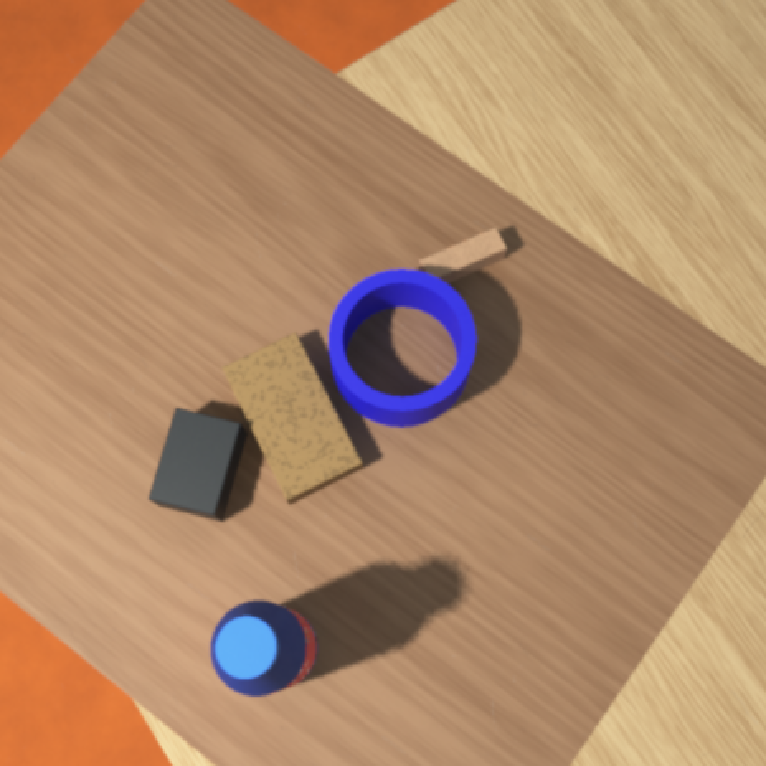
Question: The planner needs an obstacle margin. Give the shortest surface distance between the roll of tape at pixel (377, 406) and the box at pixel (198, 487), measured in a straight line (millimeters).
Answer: 68

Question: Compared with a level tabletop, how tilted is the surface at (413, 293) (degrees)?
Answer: 90

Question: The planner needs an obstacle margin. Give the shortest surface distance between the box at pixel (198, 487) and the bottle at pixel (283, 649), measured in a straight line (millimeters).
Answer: 64

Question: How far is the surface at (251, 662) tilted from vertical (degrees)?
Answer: 90

